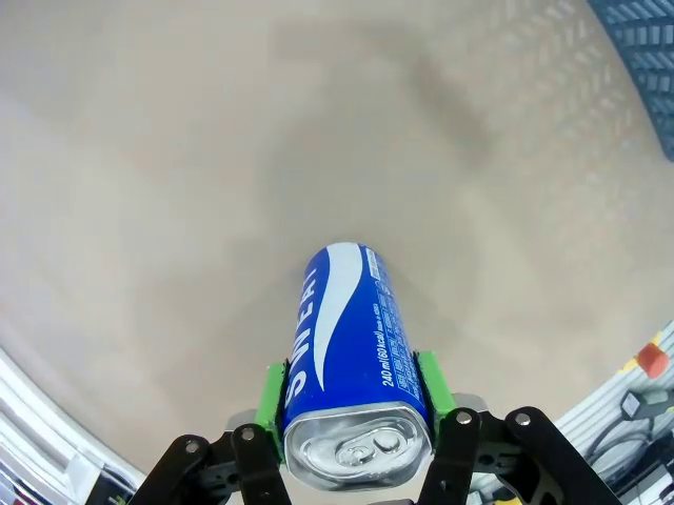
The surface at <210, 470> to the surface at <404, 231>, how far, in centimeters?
17.2 cm.
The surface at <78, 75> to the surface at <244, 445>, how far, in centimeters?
23.4 cm.
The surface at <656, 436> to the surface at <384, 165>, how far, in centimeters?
82.4 cm.
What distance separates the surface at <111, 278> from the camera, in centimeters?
22.9 cm.
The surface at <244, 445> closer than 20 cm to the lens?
Yes.
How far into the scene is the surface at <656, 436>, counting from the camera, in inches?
21.7 in.
